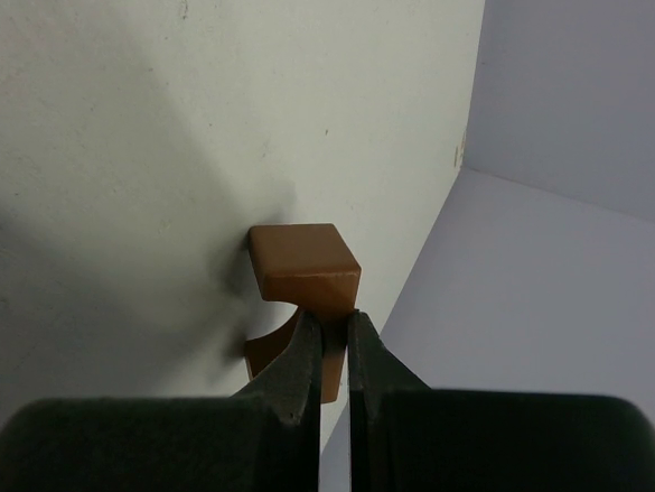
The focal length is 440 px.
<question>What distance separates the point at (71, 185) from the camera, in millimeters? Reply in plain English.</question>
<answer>Along the camera's viewing axis, the point at (71, 185) is 82 mm out.</answer>
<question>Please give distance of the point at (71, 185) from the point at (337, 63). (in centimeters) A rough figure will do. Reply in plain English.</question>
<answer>The direct distance between the point at (71, 185) and the point at (337, 63) works out to 10 cm.</answer>
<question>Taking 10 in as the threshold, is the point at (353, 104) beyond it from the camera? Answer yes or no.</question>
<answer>No.</answer>
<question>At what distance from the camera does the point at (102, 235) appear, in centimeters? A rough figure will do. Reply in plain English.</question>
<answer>The range from the camera to the point at (102, 235) is 9 cm.</answer>
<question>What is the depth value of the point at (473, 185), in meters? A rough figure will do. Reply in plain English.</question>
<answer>Relative to the camera, the point at (473, 185) sits at a depth of 0.49 m.</answer>
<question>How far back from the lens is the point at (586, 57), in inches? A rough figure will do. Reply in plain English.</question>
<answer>The point at (586, 57) appears at a camera distance of 15 in.</answer>
